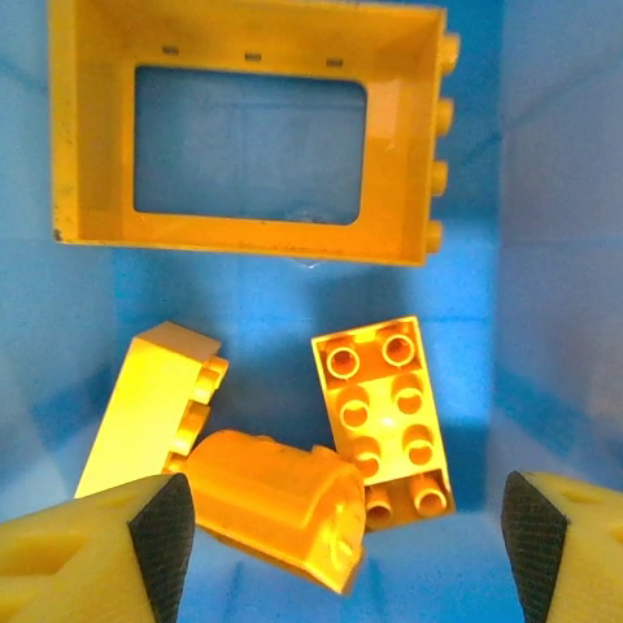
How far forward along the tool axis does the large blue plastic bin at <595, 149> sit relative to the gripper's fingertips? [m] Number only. 0.047
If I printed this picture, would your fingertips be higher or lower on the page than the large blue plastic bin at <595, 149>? lower
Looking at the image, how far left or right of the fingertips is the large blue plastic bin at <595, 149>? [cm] right 5.5
